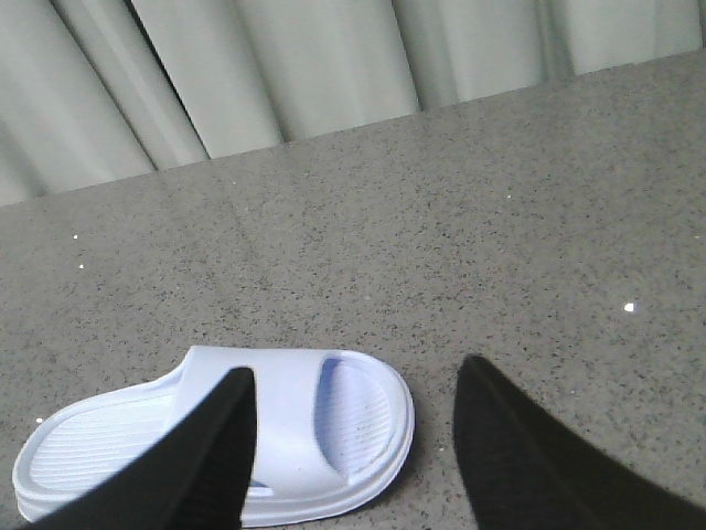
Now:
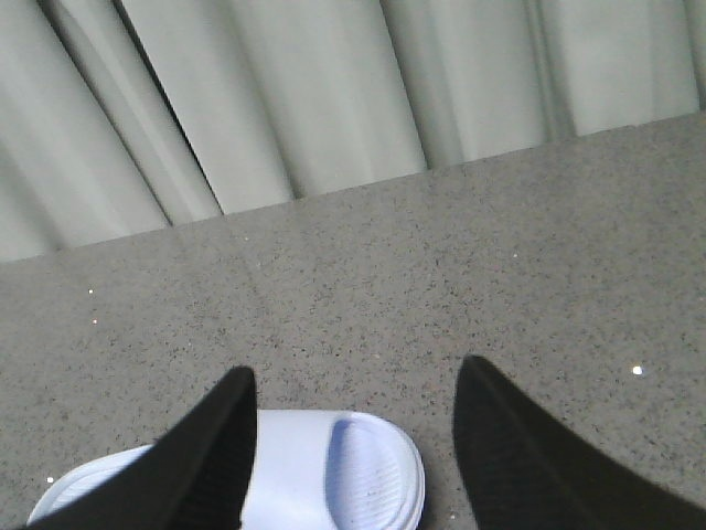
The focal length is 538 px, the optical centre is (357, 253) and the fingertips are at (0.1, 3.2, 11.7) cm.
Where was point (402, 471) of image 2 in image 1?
[391, 406]
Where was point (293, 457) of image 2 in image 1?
[283, 394]
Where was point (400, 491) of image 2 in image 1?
[390, 425]
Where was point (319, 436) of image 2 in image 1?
[308, 374]
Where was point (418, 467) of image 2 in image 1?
[408, 402]
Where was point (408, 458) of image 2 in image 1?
[398, 394]
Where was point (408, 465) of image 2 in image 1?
[398, 400]
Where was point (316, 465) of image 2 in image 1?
[305, 402]
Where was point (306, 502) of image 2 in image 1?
[295, 437]
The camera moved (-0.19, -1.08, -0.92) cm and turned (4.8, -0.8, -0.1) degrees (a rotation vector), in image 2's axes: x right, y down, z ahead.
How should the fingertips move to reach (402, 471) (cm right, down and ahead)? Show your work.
Match in image 1: (391, 406)
Lens distortion: small, but the parallax is too slight for a reliable depth
Depth ≈ 29.0 cm
Right of the camera ≈ 2.4 cm
Down from the camera ≈ 11.6 cm
From the fingertips = (right, down, depth) - fingertips = (2.4, 11.6, 29.0) - (0.1, 3.2, 11.7) = (2.3, 8.4, 17.3) cm
Between the fingers? no
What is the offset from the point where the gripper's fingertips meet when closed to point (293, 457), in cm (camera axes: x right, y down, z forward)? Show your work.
Match in image 1: (283, 394)
Lens distortion: small
Without the rotation = (283, 394) rotated by (-4.8, 0.8, 0.1) degrees = (289, 443)
Parallax in y = 443 - 457 = -14 px
Pixels from centre = 443 - 253 = 190 px
Depth = (focal length * move down - pixels from centre * move ahead) / parallax = (538 * (-1.08) - 190 * (-0.92)) / (-14) = (-581.04 - (-174.8)) / (-14) = -406.24 / (-14) = 29.0 cm
Right of the camera = (x - centre x) * depth / focal length = (293 - 357) * 29.0 / 538 = -3.4 cm
Down from the camera = (y - centre y) * depth / focal length = (457 - 253) * 29.0 / 538 = 11.0 cm
From the fingertips = (right, down, depth) - fingertips = (-3.4, 11.0, 29.0) - (0.1, 3.2, 11.7) = (-3.5, 7.8, 17.3) cm
Between the fingers? no
